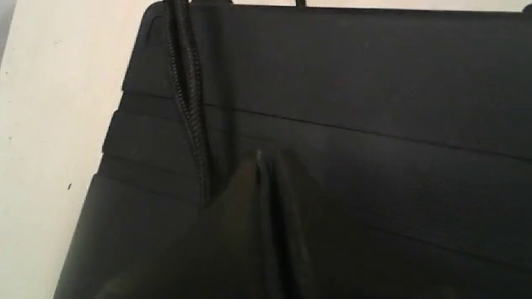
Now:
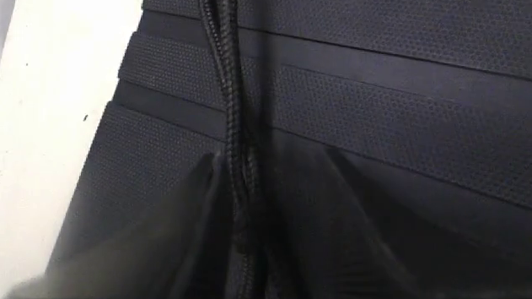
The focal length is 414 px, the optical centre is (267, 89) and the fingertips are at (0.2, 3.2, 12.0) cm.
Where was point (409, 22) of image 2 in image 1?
[340, 99]
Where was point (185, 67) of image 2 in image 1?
[162, 141]
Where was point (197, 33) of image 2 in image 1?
[171, 111]
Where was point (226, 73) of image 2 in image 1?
[195, 144]
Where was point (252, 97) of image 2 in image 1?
[220, 165]
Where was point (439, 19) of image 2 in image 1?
[363, 97]
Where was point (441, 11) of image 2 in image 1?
[365, 91]
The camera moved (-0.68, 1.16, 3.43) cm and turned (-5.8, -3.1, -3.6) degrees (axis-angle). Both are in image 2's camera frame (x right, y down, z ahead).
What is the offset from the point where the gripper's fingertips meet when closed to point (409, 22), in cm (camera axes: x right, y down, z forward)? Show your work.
In image 1: (340, 99)
Lens distortion: small
Without the rotation = (340, 99) rotated by (5.8, 3.1, 3.6) degrees = (364, 62)
Disparity in x = 364 - 409 = -45 px
Pixels from centre = 364 - 267 = 97 px
Depth = (focal length · move right - pixels from centre · move ahead) / disparity = (414 · (-0.68) - 97 · 3.43) / (-45) = (-281.52 - 332.71) / (-45) = -614.23 / (-45) = 13.6 cm
Right of the camera = (x - centre x) · depth / focal length = (409 - 267) · 13.6 / 414 = 4.7 cm
Down from the camera = (y - centre y) · depth / focal length = (22 - 89) · 13.6 / 414 = -2.2 cm
Offset = (right, down, depth) - fingertips = (4.7, -2.2, 13.6) - (0.2, 3.2, 12.0) = (4.5, -5.4, 1.6) cm
Between the fingers? no
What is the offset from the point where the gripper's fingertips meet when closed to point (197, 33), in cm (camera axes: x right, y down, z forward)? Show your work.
In image 1: (171, 111)
Lens distortion: small
Without the rotation = (171, 111) rotated by (5.8, 3.1, 3.6) degrees = (194, 64)
Disparity in y = 64 - 33 = 31 px
Pixels from centre = 64 - 89 = -25 px
Depth = (focal length · move down - pixels from centre · move ahead) / disparity = (414 · 1.16 - (-25) · 3.43) / 31 = (480.24 - (-85.75)) / 31 = 565.99 / 31 = 18.3 cm
Right of the camera = (x - centre x) · depth / focal length = (197 - 267) · 18.3 / 414 = -3.1 cm
Down from the camera = (y - centre y) · depth / focal length = (33 - 89) · 18.3 / 414 = -2.5 cm
Offset = (right, down, depth) - fingertips = (-3.1, -2.5, 18.3) - (0.2, 3.2, 12.0) = (-3.3, -5.7, 6.3) cm
Between the fingers? no
